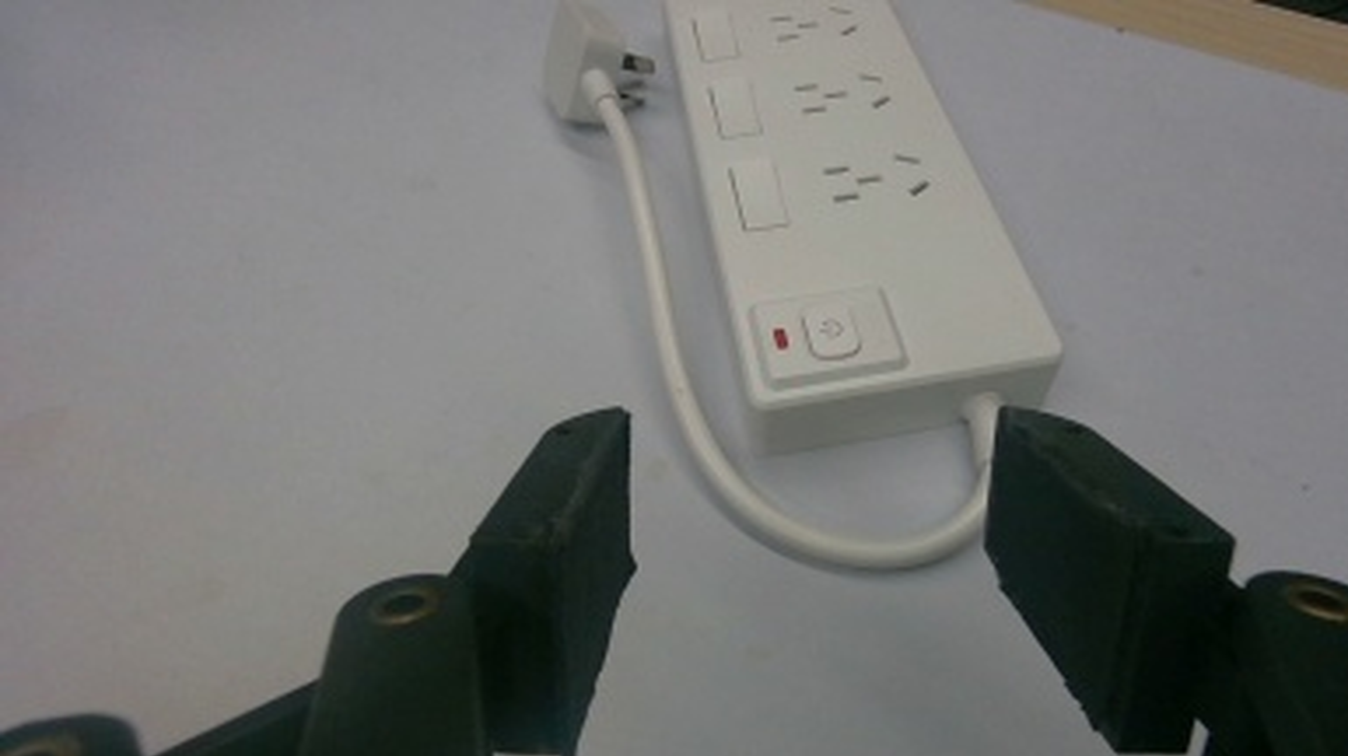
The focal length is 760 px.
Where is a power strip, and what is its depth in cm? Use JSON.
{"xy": [887, 316], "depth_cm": 20.7}
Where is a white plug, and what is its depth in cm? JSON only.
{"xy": [586, 47], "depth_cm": 26.8}
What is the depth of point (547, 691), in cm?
7.4
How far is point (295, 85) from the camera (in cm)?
32.1
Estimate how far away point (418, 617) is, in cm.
6.8
